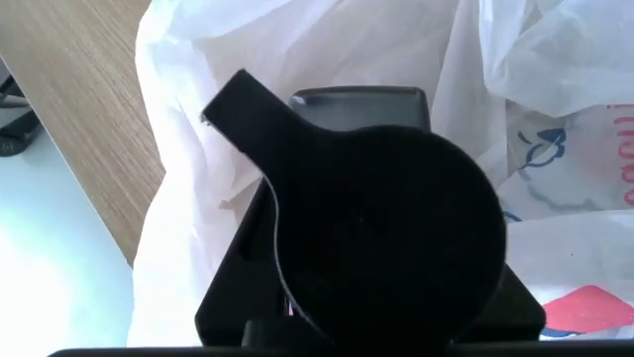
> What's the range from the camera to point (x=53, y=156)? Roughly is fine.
52 in.
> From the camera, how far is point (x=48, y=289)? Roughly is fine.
45 in.
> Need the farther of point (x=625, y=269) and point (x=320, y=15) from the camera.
Point (x=320, y=15).
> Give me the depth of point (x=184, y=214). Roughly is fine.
6 in.
